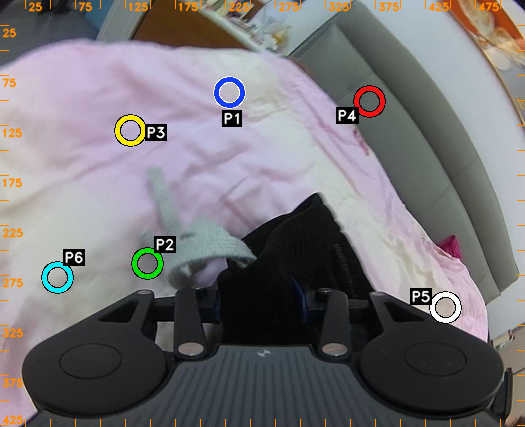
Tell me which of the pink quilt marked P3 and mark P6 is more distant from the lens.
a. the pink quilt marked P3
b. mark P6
a. the pink quilt marked P3
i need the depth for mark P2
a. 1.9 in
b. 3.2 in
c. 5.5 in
c. 5.5 in
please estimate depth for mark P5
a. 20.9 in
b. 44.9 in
a. 20.9 in
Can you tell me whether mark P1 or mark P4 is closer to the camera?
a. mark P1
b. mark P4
a. mark P1
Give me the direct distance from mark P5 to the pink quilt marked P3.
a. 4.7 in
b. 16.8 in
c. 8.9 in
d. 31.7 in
d. 31.7 in
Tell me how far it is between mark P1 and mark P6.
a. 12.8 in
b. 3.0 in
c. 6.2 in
a. 12.8 in
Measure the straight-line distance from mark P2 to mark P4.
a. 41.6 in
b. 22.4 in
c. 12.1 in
a. 41.6 in
